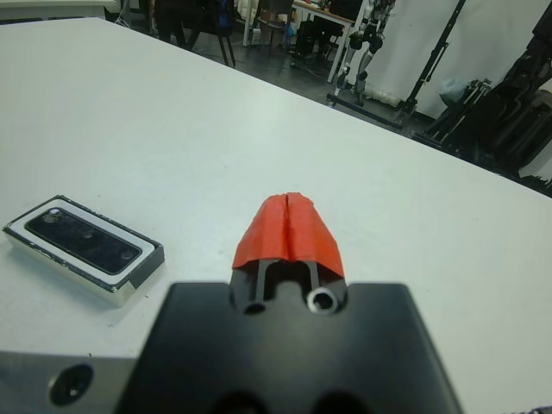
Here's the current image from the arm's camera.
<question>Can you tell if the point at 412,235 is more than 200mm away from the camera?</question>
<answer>Yes</answer>
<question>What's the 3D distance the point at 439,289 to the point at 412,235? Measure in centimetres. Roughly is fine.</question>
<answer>8</answer>
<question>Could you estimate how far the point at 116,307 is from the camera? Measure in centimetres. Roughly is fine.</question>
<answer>19</answer>
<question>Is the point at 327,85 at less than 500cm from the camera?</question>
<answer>Yes</answer>
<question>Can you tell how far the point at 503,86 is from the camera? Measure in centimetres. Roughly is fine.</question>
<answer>147</answer>
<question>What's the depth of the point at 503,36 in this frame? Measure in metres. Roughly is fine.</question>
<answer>2.35</answer>
